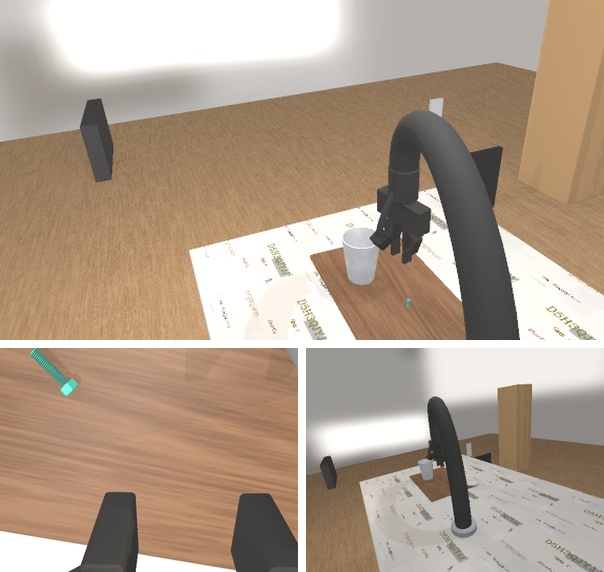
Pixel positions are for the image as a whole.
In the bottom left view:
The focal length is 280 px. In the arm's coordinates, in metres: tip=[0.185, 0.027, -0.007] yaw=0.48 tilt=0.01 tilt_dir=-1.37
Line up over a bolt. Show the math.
Bolt: pixel (54, 372)
Going straight down, the gripper lands at: (178, 428)
Offset right in the image ≈ -0.059 m
Offset up in the image ≈ 0.028 m
Image right, in the arm's axes = (cos(yaw), sin(yaw)) = (cos(0.48), sin(0.48)) = (0.887, 0.462)
Image up, in the arm's axes = (-sin(yaw), cos(yaw)) = (-0.462, 0.887)
Move = offset right * image right + offset up * image up = -0.059 * (0.887, 0.462) + 0.028 * (-0.462, 0.887) = (-0.065, -0.002) m
Target = tip + move = (0.185, 0.027) + (-0.065, -0.002) = (0.120, 0.025) m
Distance to move = sqrt((-0.065)^2 + (-0.002)^2) = 0.065 m
Lined up before moving (within 0.02 m)? 0.065 >= 0.02, so no
